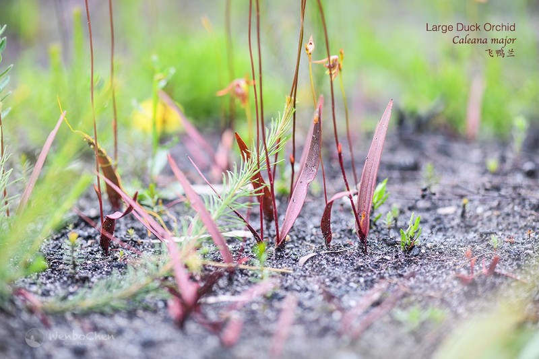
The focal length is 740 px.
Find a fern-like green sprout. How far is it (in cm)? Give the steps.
Location: (379, 198)
Opposite edges: (374, 222), (385, 178)
Apparent size = √((385 − 374)² + (222 − 178)²) = 45 px
Actual size ≈ 2.5 cm
Depth = focal length × actual size ÷ apparent size = 740 × 2.5 ÷ 45 = 41.1 cm
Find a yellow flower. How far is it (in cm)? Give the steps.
Location: (162, 118)
Opposite edges: (133, 113), (181, 124)
Apparent size = √((181 − 133)² + (124 − 113)²) = 49 px
Actual size ≈ 4.0 cm
Depth = focal length × actual size ÷ apparent size = 740 × 4.0 ÷ 49 = 60.4 cm
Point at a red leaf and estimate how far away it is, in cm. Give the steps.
Location: (370, 175)
Opposite edges: (365, 248), (389, 101)
Apparent size = √((389 − 365)² + (248 − 101)²) = 149 px
Actual size ≈ 7.6 cm
Depth = focal length × actual size ÷ apparent size = 740 × 7.6 ÷ 149 = 37.7 cm
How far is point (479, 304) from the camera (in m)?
0.331
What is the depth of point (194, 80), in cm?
70.7
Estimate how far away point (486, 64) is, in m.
0.640
